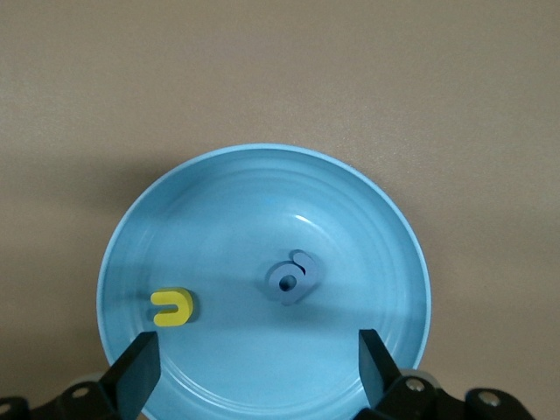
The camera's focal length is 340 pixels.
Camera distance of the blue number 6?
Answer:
roughly 21.6 centimetres
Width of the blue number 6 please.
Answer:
roughly 3.1 centimetres
